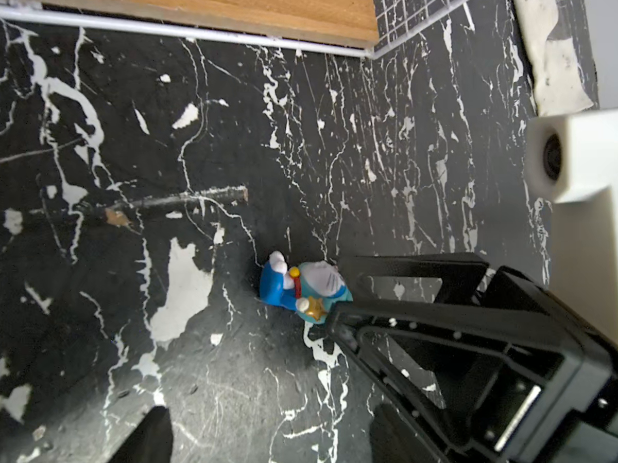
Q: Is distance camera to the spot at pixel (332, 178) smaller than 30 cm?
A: yep
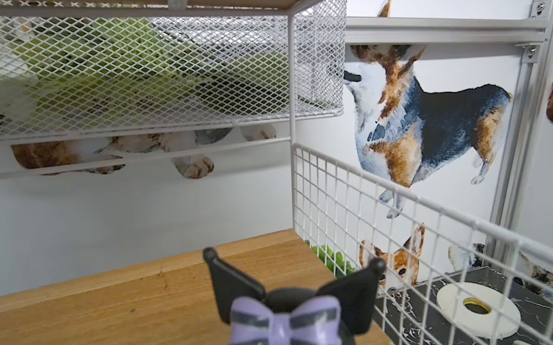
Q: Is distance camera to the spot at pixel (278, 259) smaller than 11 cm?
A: nope
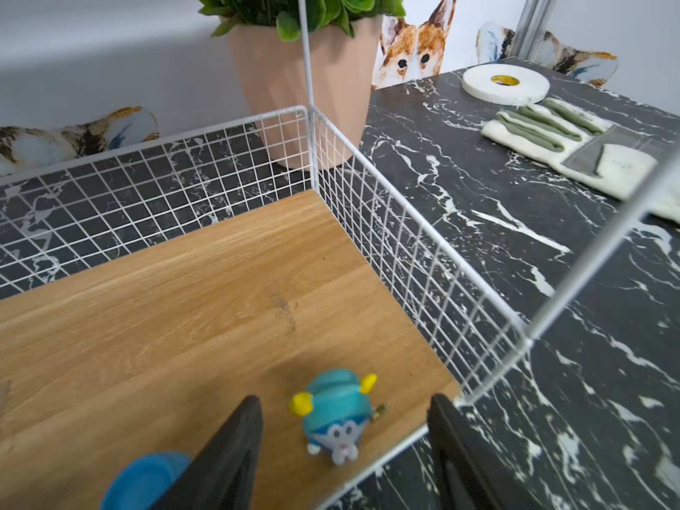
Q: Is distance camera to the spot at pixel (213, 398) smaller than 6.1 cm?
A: nope
